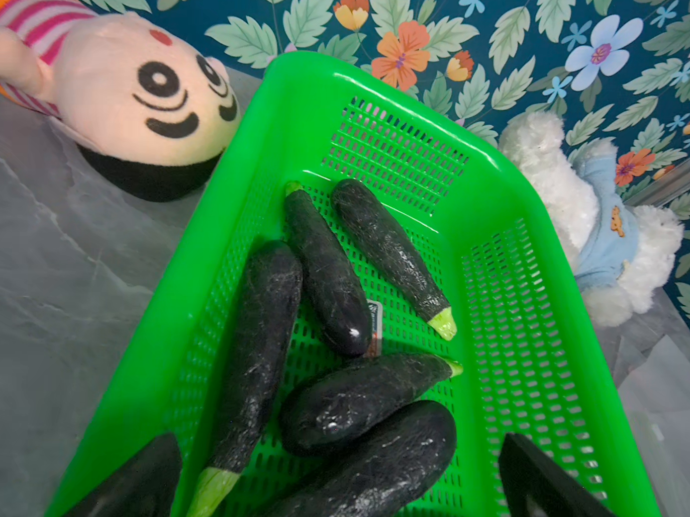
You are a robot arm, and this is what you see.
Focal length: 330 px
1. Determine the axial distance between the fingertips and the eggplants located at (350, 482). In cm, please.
Roughly 4.2 cm
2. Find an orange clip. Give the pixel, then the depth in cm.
Not in view
